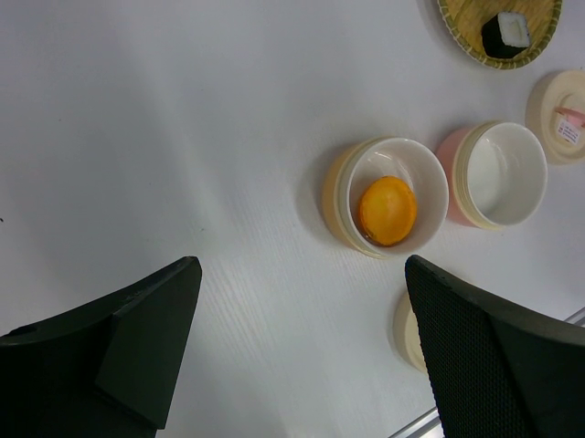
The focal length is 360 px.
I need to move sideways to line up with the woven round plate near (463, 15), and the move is 0.18 m right.
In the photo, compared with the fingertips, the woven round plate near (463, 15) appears higher.
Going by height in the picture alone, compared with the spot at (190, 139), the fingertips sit lower.
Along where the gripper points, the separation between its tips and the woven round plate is 0.34 m.
